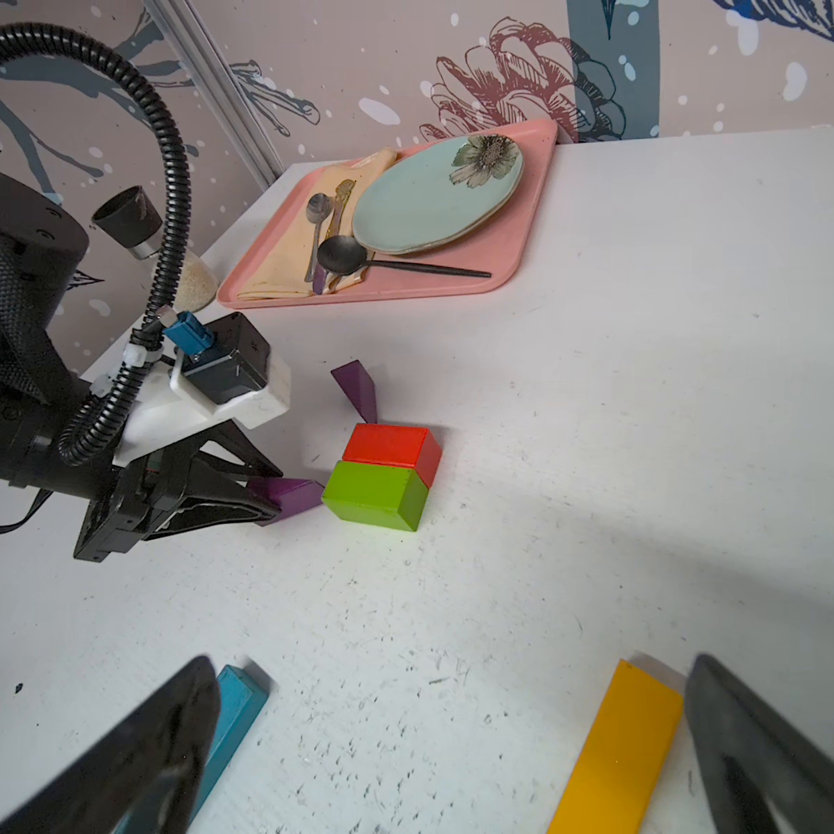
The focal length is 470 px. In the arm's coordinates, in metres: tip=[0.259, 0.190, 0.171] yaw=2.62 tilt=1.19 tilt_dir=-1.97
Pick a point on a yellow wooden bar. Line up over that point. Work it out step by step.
Yellow wooden bar: pixel (618, 752)
Where the gripper would land: (560, 768)
Gap right in the image ≈ 0.027 m
Gap up in the image ≈ 0.004 m
Image right, in the arm's axes = (cos(yaw), sin(yaw)) = (cos(2.62), sin(2.62)) = (-0.867, 0.498)
Image up, in the arm's axes = (-sin(yaw), cos(yaw)) = (-0.498, -0.867)
Move = gap right × image right + gap up × image up = 0.027 × (-0.867, 0.498) + 0.004 × (-0.498, -0.867) = (-0.025, 0.010) m
Goal = tip + move = (0.259, 0.190) + (-0.025, 0.010) = (0.234, 0.200) m
Length of the move = √((-0.025)² + 0.010²) = 0.027 m
Lined up to begin with (within 0.02 m)? 0.027 ≥ 0.02, so no
